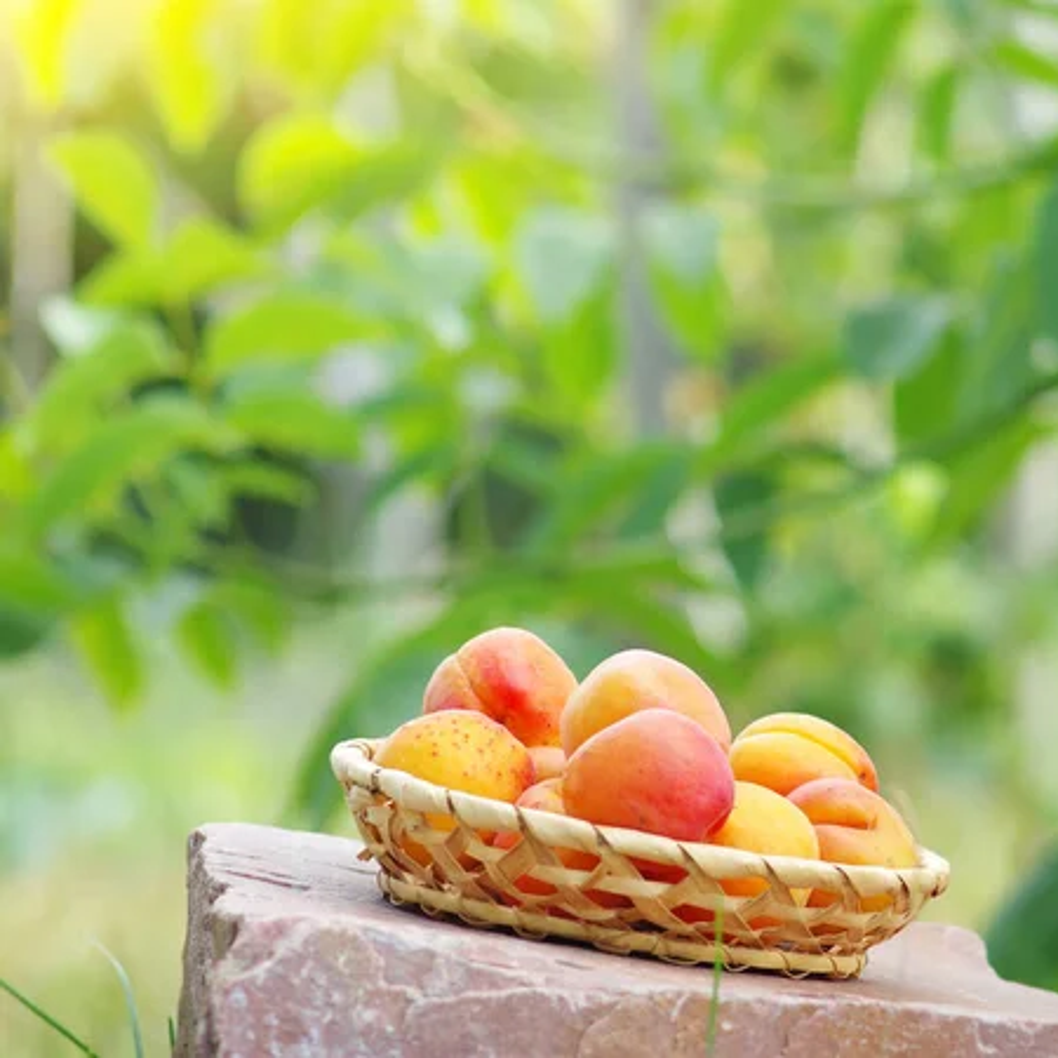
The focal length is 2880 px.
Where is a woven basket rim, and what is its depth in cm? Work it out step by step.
Pixel: (626, 838)
Edge pixels: (335, 772), (941, 889)
Size in the image = sqrt((941 - 335)**2 + (889 - 772)**2) = 617 px
Physical size ~ 18.7 cm
Distance = focal length * physical size / size in the image = 2880 * 18.7 / 617 = 87.3 cm
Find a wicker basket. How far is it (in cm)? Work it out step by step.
Pixel: (619, 880)
Edge pixels: (360, 828), (896, 932)
Size in the image = sqrt((896 - 360)**2 + (932 - 828)**2) = 546 px
Physical size ~ 16.9 cm
Distance = focal length * physical size / size in the image = 2880 * 16.9 / 546 = 89.1 cm
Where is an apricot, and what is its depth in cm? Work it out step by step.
Pixel: (652, 777)
Edge pixels: (565, 772), (732, 784)
Size in the image = sqrt((732 - 565)**2 + (784 - 772)**2) = 167 px
Physical size ~ 5.2 cm
Distance = focal length * physical size / size in the image = 2880 * 5.2 / 167 = 89.7 cm
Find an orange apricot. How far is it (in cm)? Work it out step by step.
Pixel: (638, 697)
Edge pixels: (565, 706), (713, 692)
Size in the image = sqrt((713 - 565)**2 + (706 - 692)**2) = 149 px
Physical size ~ 4.8 cm
Distance = focal length * physical size / size in the image = 2880 * 4.8 / 149 = 92.8 cm
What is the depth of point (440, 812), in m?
0.867
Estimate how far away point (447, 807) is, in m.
0.863
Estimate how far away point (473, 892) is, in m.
0.893
